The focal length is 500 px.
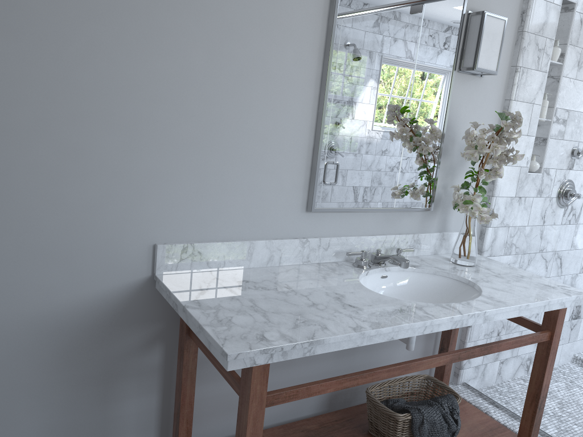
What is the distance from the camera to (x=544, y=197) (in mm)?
5020

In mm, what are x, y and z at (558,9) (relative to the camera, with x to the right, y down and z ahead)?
(2993, -2343, 5653)

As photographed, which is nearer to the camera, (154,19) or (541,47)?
(154,19)

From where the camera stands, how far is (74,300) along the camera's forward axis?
1.66m

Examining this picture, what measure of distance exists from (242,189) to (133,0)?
0.72m

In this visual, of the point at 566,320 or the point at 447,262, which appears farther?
the point at 566,320

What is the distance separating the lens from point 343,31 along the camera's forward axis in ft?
6.31

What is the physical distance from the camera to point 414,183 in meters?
2.30

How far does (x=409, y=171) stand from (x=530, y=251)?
10.6ft

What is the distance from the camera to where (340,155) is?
6.72 feet

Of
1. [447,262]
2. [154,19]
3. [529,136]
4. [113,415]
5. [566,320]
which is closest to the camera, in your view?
[154,19]

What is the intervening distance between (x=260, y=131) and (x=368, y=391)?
3.88 feet

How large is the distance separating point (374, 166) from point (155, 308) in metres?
1.06

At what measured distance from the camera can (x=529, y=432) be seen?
2.20 metres

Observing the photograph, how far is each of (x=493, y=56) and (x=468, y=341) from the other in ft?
4.85

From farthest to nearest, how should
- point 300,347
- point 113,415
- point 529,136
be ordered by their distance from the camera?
1. point 529,136
2. point 113,415
3. point 300,347

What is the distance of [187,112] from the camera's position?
1711mm

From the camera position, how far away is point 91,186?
161 cm

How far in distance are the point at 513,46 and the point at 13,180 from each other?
2260 mm

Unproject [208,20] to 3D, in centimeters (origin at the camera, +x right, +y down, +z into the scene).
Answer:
(-28, -66, 168)

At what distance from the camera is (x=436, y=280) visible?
7.24 feet

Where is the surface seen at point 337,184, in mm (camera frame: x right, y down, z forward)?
(188, -141, 2073)
